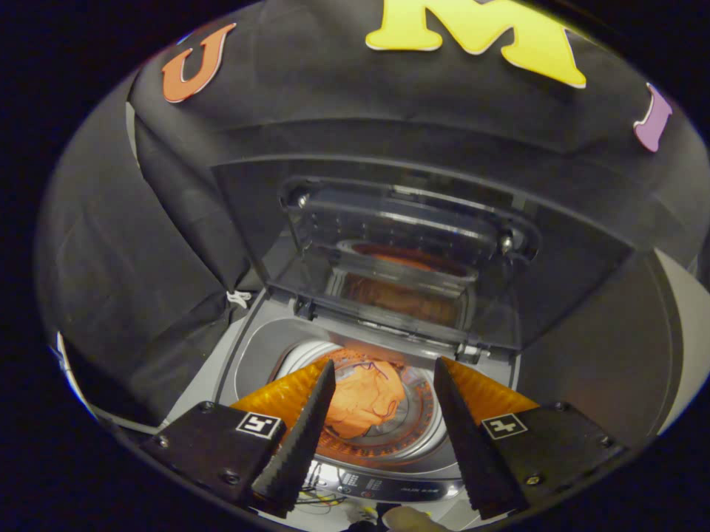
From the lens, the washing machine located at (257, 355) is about 30.0 cm away.
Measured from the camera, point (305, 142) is 45.1 cm away.
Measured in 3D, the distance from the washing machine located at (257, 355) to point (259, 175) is 26.9 cm.
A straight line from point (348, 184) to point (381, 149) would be 34.2 cm long.
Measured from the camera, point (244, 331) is 30.0 cm away.
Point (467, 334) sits 23.4 cm from the camera.
